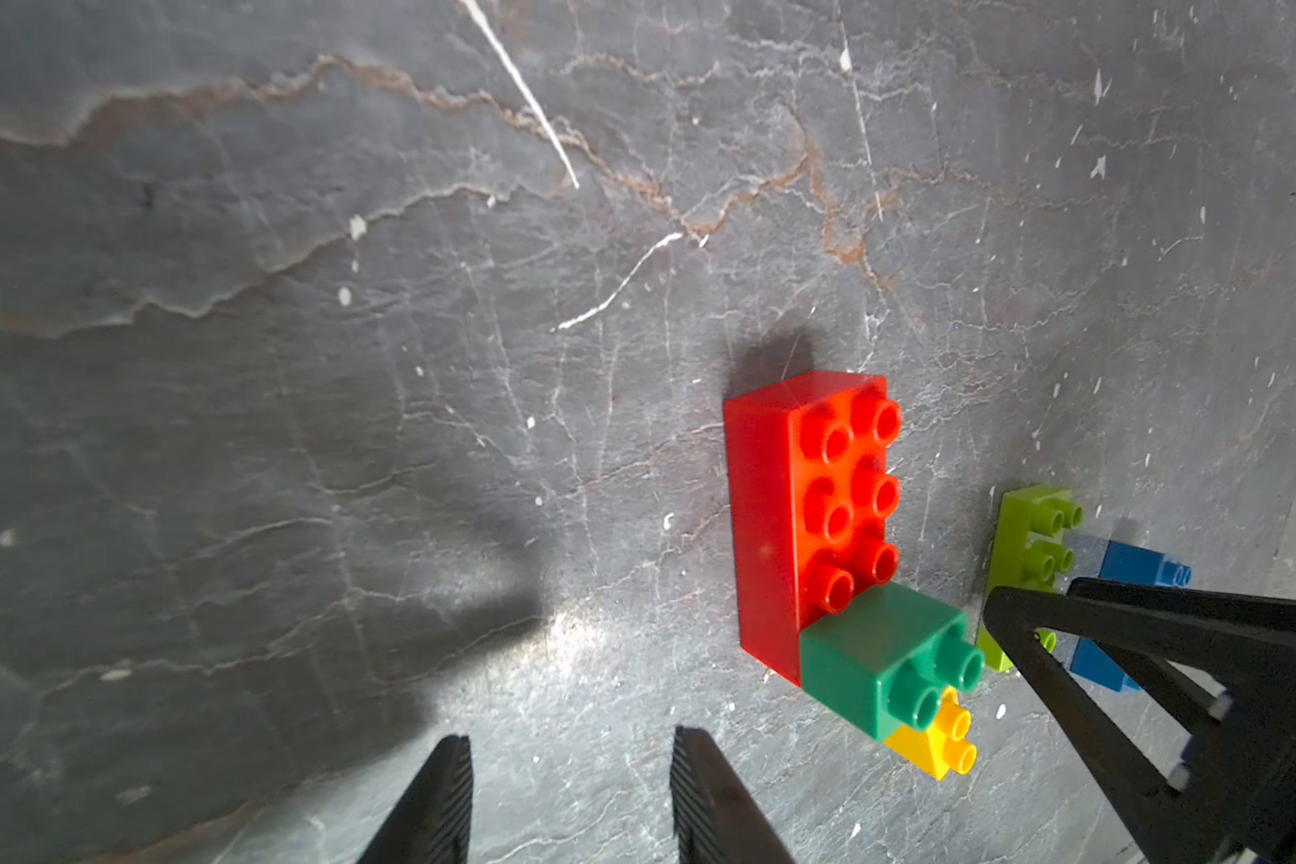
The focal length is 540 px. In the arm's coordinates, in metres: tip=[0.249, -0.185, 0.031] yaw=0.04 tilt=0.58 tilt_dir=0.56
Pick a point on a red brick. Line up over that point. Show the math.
Red brick: at (763, 519)
Spot straight below the gripper: (522, 706)
Error right in the picture ≈ 0.054 m
Error up in the picture ≈ 0.033 m
Picture right, in the arm's axes = (cos(yaw), sin(yaw)) = (cos(0.04), sin(0.04)) = (0.999, 0.040)
Picture up, in the arm's axes = (-sin(yaw), cos(yaw)) = (-0.040, 0.999)
Move = error right × picture right + error up × picture up = 0.054 × (0.999, 0.040) + 0.033 × (-0.040, 0.999) = (0.053, 0.035) m
New position = tip + move = (0.249, -0.185) + (0.053, 0.035) = (0.302, -0.150) m
Length of the move = √(0.053² + 0.035²) = 0.064 m
Lined up to begin with (within 0.02 m)? 0.064 ≥ 0.02, so no
